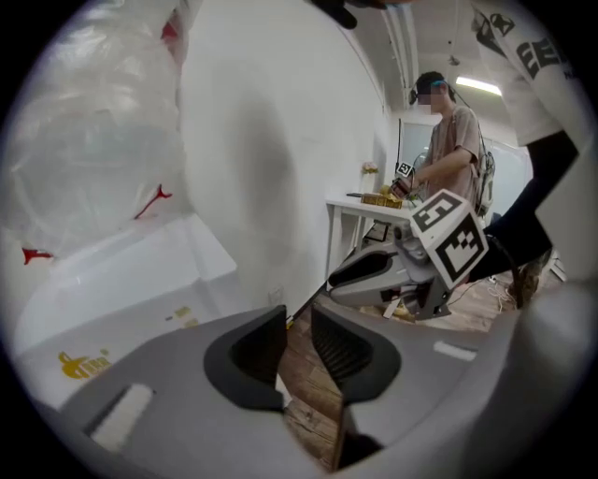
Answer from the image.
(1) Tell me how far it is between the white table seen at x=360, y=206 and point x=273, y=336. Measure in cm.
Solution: 73.2 cm
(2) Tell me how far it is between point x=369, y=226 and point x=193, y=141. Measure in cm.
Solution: 238.0 cm
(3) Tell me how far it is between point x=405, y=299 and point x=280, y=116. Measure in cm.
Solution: 59.7 cm
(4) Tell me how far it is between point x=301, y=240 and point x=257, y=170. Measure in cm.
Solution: 39.4 cm
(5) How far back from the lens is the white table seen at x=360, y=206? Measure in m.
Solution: 0.694 m
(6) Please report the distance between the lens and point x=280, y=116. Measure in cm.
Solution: 39.8 cm
